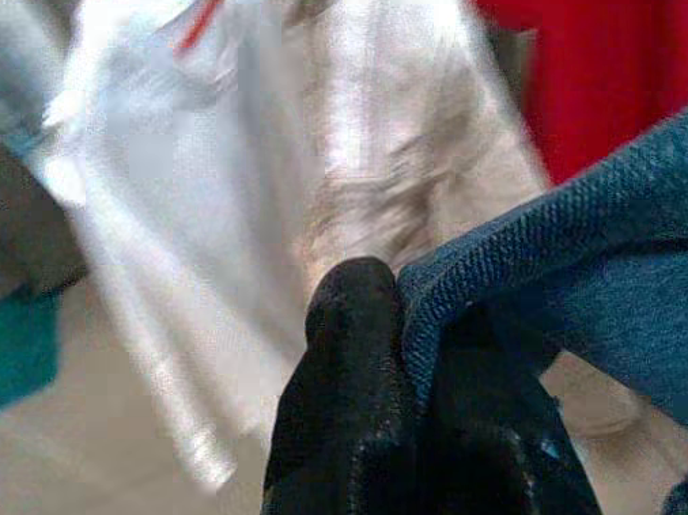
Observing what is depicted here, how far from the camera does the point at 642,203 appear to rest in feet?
0.196

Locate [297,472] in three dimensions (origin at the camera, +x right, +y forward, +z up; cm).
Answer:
(-0.5, 5.8, -2.2)

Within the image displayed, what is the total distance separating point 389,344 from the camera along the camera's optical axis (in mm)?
64

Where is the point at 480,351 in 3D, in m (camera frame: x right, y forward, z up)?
(0.017, 0.068, -0.011)

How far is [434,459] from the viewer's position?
63mm

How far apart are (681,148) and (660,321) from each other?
0.094 ft

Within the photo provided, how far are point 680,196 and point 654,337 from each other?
0.027m

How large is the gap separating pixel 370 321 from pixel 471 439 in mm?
18

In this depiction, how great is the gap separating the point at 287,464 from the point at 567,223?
0.041 metres

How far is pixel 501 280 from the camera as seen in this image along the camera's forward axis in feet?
0.220

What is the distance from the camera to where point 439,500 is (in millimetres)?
63

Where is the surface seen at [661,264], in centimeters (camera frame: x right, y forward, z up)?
(4.2, 7.2, -0.1)

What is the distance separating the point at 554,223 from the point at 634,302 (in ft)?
0.070

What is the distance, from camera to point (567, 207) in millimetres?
64

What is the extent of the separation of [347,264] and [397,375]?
1.06 inches

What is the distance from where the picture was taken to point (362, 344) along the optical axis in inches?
2.55

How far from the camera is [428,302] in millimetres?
68

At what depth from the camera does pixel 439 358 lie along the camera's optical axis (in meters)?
0.066
